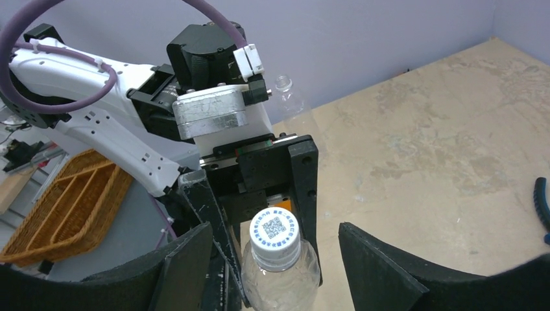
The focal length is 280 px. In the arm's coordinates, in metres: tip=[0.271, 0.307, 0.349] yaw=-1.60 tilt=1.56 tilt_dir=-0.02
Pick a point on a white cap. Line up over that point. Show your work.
White cap: pixel (274, 225)
Going straight down, the gripper lands at: (293, 254)
Error right in the image: about -0.006 m
Error up in the image: about 0.013 m
Image right, in the arm's axes = (cos(yaw), sin(yaw)) = (cos(-1.60), sin(-1.60)) = (-0.029, -1.000)
Image up, in the arm's axes = (-sin(yaw), cos(yaw)) = (1.000, -0.029)
Move = error right * image right + error up * image up = -0.006 * (-0.029, -1.000) + 0.013 * (1.000, -0.029) = (0.013, 0.006) m
Goal = tip + move = (0.271, 0.307) + (0.013, 0.006) = (0.284, 0.313) m
Distance to move = sqrt(0.013^2 + 0.006^2) = 0.014 m
Lined up before the move (within 0.02 m)? 0.014 < 0.02, so yes
